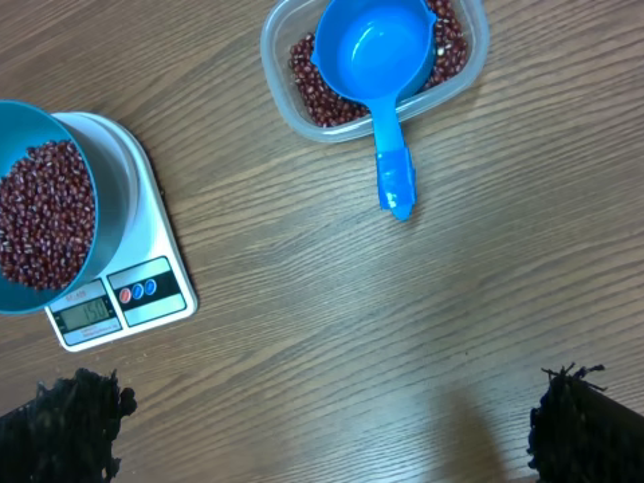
The picture puts the spot at (x=273, y=412) at a depth of 42.0 centimetres.
The distance between the camera and the spot at (x=487, y=329) comes out to 37.7 centimetres.
The spot at (x=192, y=204) and the spot at (x=146, y=239) sit about 5.3 centimetres from each other.
Of the spot at (x=61, y=350) and the spot at (x=463, y=99), the one nearer the lens is the spot at (x=463, y=99).
From where the picture was taken, the spot at (x=192, y=204) is about 42.4 centimetres away.
